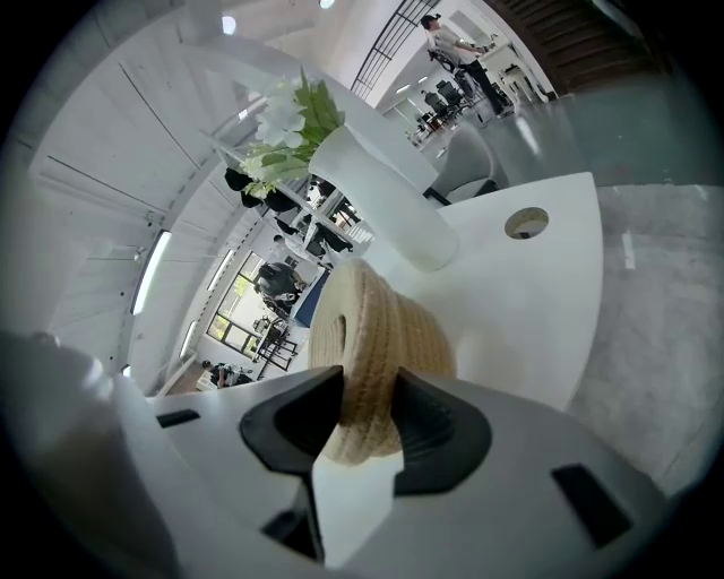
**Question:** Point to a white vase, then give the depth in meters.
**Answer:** (385,198), 0.20 metres

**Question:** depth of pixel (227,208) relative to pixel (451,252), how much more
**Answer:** ~2.54 metres

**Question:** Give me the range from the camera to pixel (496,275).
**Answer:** ~0.17 metres

